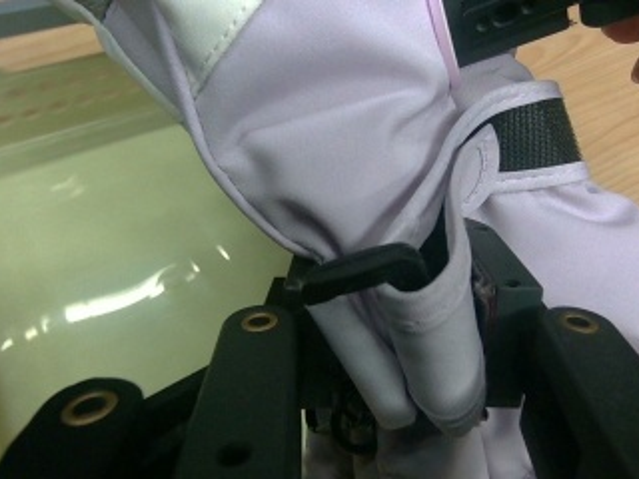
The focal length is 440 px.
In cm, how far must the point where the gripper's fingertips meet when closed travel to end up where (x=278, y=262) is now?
16.5

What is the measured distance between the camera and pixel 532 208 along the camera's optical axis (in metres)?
0.103

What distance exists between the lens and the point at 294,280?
0.288 feet

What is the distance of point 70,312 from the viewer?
0.251 meters

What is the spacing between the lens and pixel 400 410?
0.079 metres

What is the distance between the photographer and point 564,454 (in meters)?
0.060

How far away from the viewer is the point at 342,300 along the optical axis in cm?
7.7

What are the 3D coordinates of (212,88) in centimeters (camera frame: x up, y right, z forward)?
(2.9, -2.0, 8.4)

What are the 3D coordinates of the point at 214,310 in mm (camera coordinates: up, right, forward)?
(-41, -60, 256)

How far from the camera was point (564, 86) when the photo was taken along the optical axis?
14.13 inches

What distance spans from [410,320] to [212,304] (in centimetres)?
20.4

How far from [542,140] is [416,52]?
0.039 metres

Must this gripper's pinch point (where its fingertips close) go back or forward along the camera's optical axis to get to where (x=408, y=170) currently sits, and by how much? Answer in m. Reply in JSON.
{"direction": "back", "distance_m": 0.024}

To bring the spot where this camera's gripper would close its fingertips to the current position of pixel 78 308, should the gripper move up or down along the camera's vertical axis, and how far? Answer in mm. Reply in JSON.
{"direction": "down", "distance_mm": 31}

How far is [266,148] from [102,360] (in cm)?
20.7

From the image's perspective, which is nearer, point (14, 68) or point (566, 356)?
point (566, 356)

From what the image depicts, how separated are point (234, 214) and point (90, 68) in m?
0.120

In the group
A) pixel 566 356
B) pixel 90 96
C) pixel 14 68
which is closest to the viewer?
pixel 566 356

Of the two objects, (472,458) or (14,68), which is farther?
(14,68)

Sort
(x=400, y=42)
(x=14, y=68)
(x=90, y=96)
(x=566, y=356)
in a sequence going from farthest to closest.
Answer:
(x=90, y=96) → (x=14, y=68) → (x=400, y=42) → (x=566, y=356)

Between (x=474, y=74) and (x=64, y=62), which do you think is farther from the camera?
(x=64, y=62)

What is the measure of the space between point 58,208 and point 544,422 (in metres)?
0.286

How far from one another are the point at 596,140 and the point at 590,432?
0.364 metres

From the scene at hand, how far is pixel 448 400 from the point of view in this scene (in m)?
0.072

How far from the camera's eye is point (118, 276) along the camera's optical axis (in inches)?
10.19

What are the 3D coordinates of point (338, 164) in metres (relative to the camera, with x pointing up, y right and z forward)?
(0.015, 0.004, 0.086)

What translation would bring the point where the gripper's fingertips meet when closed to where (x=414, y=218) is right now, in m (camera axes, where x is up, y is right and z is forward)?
(0.012, 0.000, -0.026)
